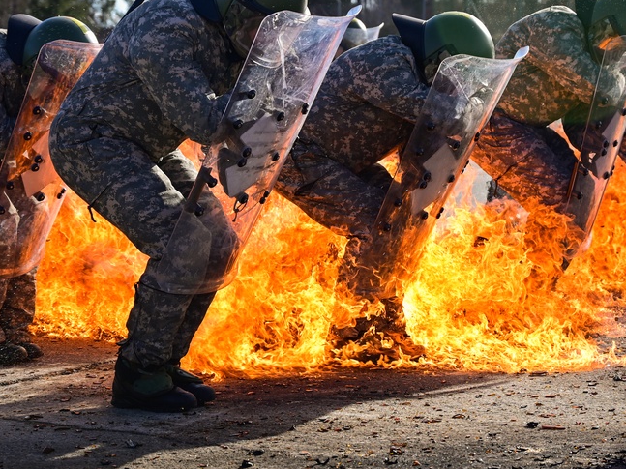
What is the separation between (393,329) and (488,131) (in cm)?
183

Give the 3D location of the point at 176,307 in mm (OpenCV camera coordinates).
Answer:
(-618, 329, 4835)

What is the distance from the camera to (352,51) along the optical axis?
584 centimetres

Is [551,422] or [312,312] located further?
[312,312]

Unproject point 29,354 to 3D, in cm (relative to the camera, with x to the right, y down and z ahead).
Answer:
(-163, 69, 619)

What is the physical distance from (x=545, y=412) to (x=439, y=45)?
2041mm

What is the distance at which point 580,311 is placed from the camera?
21.7 ft

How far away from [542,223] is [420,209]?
5.52ft

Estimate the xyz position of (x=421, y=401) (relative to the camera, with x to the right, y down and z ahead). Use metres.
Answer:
(0.51, 0.78, 4.96)

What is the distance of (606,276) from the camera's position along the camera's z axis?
26.9 ft

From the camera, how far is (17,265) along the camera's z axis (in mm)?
6098

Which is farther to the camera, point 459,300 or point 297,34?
point 459,300

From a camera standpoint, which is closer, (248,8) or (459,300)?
(248,8)

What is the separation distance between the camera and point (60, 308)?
7.15 m

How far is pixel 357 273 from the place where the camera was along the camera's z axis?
225 inches

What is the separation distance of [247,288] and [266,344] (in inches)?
13.3

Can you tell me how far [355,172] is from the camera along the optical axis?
5995mm

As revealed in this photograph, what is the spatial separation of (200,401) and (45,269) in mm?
2681

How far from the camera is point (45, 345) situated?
660 cm

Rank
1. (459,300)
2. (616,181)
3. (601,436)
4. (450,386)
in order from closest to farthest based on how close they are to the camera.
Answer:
(601,436) < (450,386) < (459,300) < (616,181)

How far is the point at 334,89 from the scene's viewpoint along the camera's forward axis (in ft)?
19.3

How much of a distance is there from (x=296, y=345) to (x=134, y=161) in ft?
5.25

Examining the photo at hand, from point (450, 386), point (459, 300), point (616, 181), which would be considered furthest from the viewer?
point (616, 181)
